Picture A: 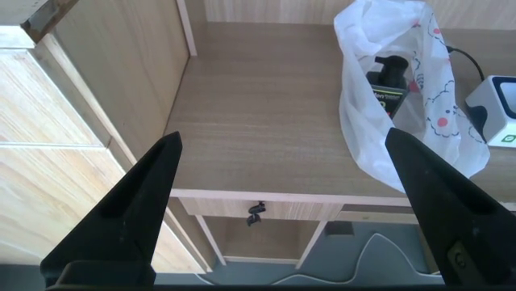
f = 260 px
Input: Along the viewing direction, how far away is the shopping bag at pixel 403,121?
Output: 463mm
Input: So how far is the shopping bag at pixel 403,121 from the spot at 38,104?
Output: 507mm
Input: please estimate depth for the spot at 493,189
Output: 416mm
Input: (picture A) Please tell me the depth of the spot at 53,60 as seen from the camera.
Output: 224mm
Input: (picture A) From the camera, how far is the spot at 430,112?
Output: 408mm
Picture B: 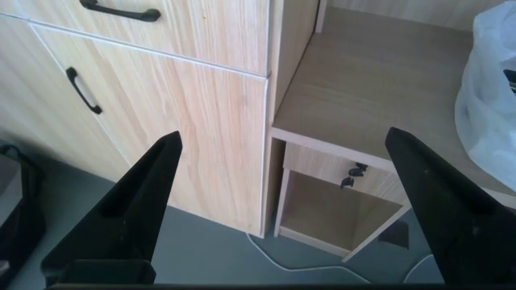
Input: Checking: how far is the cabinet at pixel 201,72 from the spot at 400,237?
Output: 1029mm
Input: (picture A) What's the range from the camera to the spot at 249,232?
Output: 932mm
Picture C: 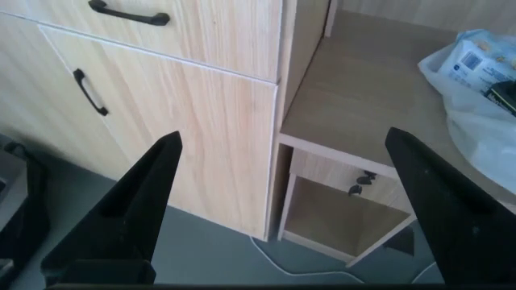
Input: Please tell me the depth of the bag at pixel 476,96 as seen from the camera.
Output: 431mm
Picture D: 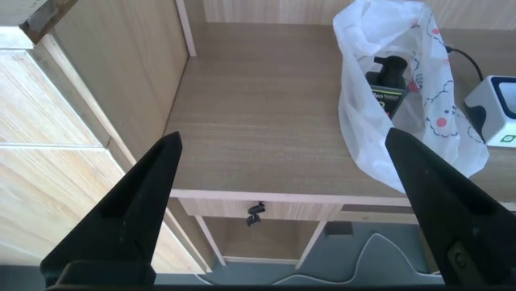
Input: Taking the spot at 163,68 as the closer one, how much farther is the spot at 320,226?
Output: 173mm
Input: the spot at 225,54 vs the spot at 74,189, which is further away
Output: the spot at 225,54
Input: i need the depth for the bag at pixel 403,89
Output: 388mm
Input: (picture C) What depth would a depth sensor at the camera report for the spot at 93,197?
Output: 1097mm
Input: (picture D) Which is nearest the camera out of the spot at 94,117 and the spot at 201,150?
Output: the spot at 94,117
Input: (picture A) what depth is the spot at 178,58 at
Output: 505mm
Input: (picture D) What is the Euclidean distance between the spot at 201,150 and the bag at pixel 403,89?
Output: 322mm
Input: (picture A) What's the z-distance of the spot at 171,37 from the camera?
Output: 466mm
